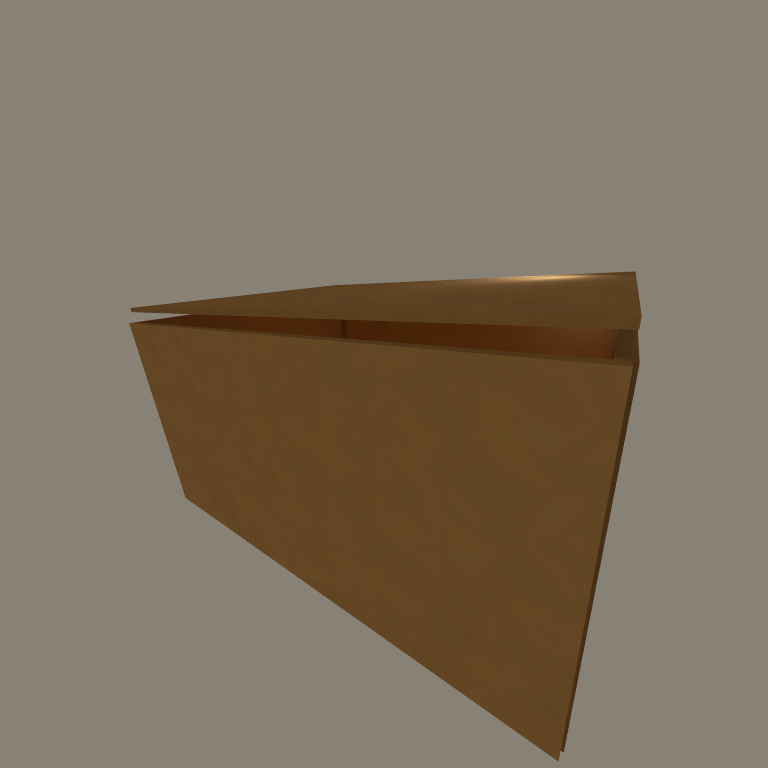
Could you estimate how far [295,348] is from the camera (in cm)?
222.5

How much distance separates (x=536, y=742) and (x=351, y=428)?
2273 millimetres

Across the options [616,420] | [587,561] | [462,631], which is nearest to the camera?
[616,420]

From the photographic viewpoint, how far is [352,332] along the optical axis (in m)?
6.655

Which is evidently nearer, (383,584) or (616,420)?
(616,420)

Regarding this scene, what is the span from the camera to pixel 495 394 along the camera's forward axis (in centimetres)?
149.5

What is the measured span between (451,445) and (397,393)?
40.4 centimetres

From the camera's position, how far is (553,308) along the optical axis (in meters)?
1.470

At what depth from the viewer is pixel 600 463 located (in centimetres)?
132.6

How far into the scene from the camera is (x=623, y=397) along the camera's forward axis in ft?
3.969

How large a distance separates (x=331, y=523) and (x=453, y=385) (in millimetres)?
1707

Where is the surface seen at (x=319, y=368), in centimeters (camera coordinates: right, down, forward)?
(-42.3, -10.2, 214.5)

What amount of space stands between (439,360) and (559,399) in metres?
0.551

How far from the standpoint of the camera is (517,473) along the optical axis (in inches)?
61.15

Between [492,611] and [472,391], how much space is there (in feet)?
4.480

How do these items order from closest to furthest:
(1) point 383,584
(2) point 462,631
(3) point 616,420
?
(3) point 616,420
(2) point 462,631
(1) point 383,584

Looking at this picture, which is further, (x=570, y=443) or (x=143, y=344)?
(x=143, y=344)

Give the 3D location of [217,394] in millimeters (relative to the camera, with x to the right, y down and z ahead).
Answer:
(-1584, 100, 3110)

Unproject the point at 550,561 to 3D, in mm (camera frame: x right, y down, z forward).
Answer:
(812, 866, 1596)

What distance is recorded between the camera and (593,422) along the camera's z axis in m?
1.294

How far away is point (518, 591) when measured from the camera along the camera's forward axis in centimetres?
176.4

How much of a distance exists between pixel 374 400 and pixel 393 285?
307.7cm
